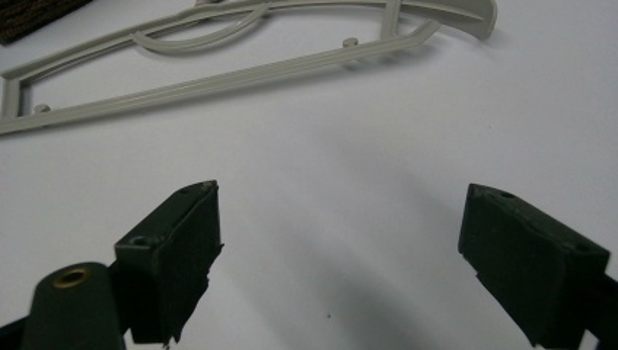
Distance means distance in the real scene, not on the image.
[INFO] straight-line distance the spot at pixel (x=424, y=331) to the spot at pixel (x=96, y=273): 12.2 cm.
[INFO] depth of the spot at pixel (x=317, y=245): 15.7 cm.
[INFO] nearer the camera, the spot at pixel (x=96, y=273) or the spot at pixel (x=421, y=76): The spot at pixel (x=96, y=273).
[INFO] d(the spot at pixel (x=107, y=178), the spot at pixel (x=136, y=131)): 3.7 cm.
